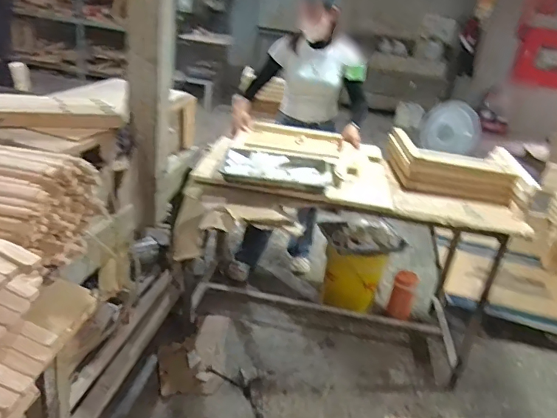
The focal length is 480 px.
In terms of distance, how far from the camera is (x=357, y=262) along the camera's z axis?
227.7 cm

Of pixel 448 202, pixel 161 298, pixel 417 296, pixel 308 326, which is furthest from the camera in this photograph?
pixel 417 296

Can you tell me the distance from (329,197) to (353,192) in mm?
103

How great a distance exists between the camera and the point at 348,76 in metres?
2.171

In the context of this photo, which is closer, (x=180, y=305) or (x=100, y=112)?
(x=100, y=112)

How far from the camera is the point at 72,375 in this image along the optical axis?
1421 mm

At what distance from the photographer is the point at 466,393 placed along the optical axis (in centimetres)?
208.1

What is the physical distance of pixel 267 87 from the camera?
2282mm

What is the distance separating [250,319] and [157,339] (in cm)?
45.4

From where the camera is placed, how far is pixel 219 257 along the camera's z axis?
2648 millimetres

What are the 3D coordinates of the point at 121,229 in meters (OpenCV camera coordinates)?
(-0.453, 0.061, 1.377)

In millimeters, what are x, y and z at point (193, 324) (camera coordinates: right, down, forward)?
(-384, 525, 2154)

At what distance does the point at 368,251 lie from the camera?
7.396ft

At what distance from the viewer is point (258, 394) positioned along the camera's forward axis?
6.026 ft

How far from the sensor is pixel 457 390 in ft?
6.877

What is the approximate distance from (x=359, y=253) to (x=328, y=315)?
34.9 cm

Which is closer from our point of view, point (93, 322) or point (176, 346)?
point (93, 322)

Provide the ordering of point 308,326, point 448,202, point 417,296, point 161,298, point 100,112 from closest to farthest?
point 100,112 → point 448,202 → point 161,298 → point 308,326 → point 417,296

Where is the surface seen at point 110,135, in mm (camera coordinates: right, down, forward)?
(-483, -210, 1365)

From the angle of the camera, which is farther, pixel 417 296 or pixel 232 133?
pixel 417 296

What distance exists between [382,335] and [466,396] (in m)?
0.430

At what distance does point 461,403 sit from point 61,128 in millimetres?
1824

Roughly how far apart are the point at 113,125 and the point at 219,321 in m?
1.130
